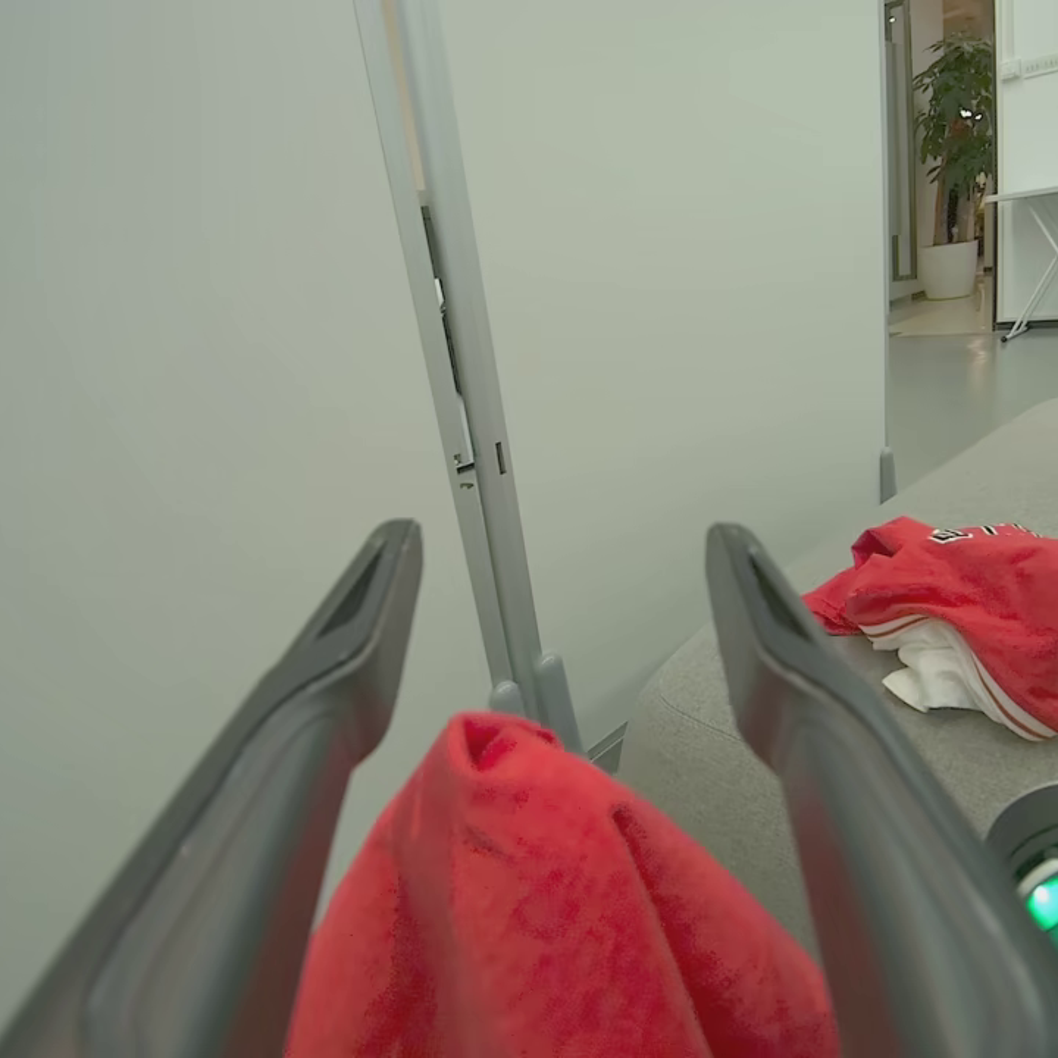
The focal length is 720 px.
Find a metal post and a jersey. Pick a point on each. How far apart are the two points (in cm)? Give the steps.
Metal post: at (466, 381), depth ~ 73.2 cm
Jersey: at (980, 610), depth ~ 43.8 cm
Difference in the image plane ~ 39.4 cm
Depth difference = 73.2 - 43.8 = 29.4 cm
Straight-line distance = sqrt(difference in the image plane**2 + depth difference**2) = sqrt(39.4**2 + 29.4**2) = 49.2 cm
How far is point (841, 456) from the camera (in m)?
1.310
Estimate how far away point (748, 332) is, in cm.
105.4
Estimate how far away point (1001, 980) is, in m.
0.050
